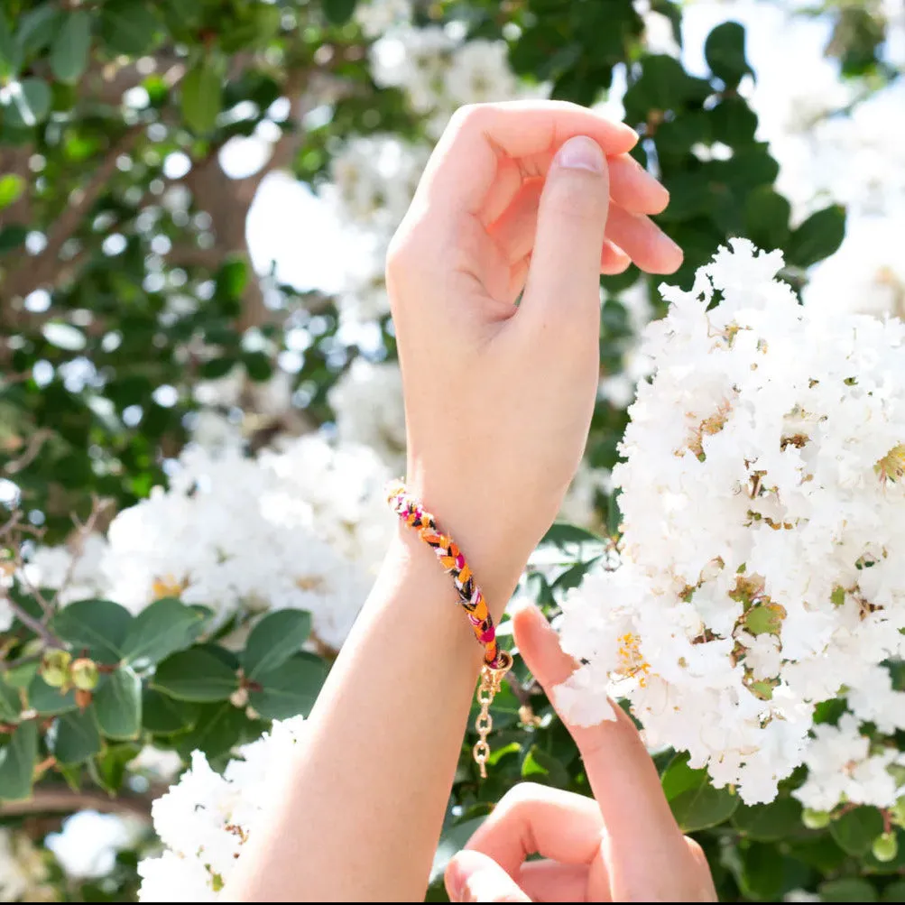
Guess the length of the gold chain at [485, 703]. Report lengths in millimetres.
Around 46 millimetres, longest side.

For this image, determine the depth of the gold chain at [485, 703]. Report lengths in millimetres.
Its depth is about 516 millimetres.

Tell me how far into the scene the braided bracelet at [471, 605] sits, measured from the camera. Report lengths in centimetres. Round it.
47 centimetres.

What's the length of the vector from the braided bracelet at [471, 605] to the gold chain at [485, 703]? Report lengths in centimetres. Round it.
I'd say 6 centimetres.

